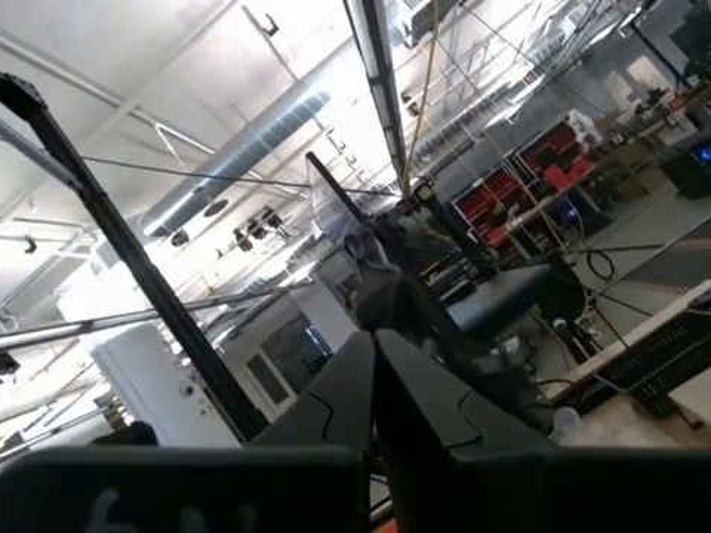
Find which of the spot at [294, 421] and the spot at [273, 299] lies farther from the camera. The spot at [273, 299]
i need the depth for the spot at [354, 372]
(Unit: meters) 0.08 metres
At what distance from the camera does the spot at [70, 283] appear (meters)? 3.36 metres
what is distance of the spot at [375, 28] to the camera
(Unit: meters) 2.84 metres
